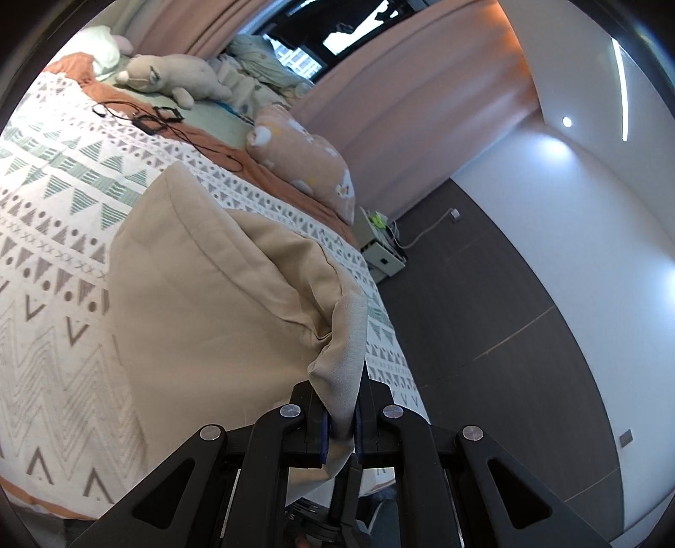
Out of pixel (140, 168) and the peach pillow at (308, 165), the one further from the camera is the peach pillow at (308, 165).
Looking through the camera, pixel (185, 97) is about 72.6 cm away.
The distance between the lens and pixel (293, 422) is 7.2 cm.
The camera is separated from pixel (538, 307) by 123.6 cm.
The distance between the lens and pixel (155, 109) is 57.2 cm.
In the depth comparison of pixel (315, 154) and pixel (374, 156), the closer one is pixel (315, 154).
